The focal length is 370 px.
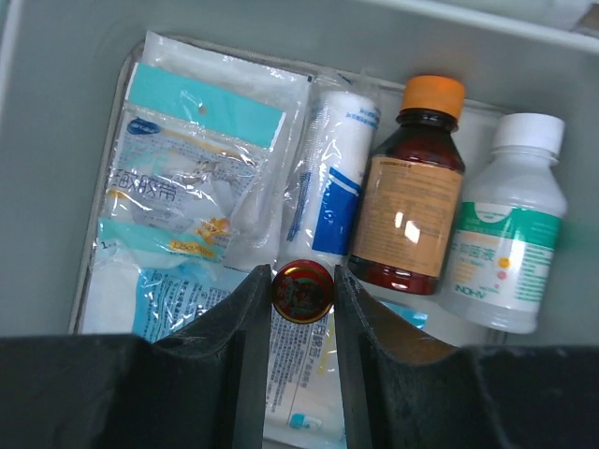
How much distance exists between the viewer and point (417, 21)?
0.136 m

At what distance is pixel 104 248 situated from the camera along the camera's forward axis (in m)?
0.182

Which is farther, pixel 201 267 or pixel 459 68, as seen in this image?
pixel 201 267

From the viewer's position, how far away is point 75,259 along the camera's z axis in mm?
189

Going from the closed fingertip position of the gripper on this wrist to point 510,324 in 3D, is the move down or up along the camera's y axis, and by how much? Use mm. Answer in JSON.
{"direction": "down", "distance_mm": 23}

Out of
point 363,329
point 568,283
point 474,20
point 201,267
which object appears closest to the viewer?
point 363,329

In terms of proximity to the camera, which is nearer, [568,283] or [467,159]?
[568,283]

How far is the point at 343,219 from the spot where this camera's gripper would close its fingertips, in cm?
4.2

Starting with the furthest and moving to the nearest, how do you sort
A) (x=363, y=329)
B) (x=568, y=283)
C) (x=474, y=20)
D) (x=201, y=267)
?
1. (x=201, y=267)
2. (x=568, y=283)
3. (x=474, y=20)
4. (x=363, y=329)

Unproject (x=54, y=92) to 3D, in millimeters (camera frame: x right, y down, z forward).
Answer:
(-107, -58, 154)

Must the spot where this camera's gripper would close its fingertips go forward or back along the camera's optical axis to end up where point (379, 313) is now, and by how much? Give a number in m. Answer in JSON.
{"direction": "back", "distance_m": 0.056}

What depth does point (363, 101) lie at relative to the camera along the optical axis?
0.174m

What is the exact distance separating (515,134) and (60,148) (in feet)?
0.682

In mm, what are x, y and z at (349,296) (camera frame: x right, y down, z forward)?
(12, 19, 105)

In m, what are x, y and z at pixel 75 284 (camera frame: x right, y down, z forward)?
(-0.123, 0.029, 0.194)

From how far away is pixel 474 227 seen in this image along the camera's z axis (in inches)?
6.67

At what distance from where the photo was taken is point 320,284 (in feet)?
0.463

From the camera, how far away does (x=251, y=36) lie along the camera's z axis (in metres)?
0.178

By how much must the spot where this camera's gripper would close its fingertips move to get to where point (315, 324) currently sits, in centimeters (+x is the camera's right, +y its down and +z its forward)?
(0.6, 3.0, 3.9)

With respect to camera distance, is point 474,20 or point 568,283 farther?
point 568,283

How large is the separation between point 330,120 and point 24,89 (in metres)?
0.125

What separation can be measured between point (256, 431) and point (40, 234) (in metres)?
0.141

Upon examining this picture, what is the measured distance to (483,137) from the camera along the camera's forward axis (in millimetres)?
193

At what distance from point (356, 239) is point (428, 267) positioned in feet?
0.118

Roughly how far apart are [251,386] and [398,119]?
0.476 feet

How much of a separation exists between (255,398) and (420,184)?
11.5cm

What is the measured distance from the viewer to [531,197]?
0.159m
